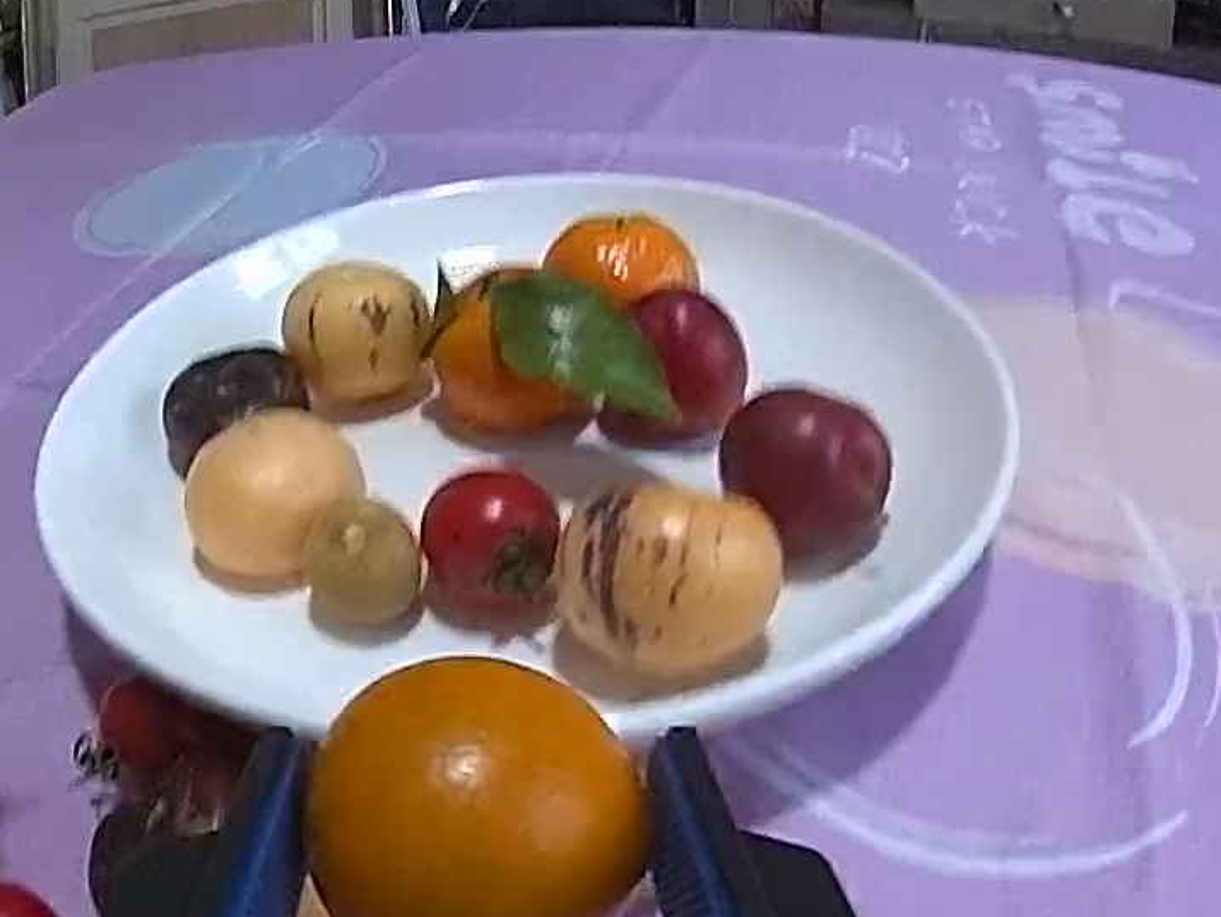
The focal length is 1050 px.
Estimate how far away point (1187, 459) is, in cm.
27.0
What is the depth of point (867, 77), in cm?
55.1
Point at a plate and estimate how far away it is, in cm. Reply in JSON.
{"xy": [837, 310], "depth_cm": 31.2}
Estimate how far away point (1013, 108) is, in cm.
50.2
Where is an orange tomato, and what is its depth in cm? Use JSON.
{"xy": [476, 820], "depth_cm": 9.7}
